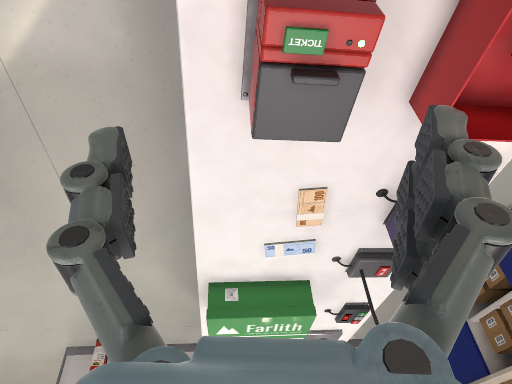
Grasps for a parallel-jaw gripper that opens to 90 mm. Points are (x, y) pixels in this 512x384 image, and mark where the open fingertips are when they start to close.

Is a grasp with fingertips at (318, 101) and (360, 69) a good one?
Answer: No

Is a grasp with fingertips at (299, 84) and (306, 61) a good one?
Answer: Yes

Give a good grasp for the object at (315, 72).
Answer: [[284, 66], [342, 81]]

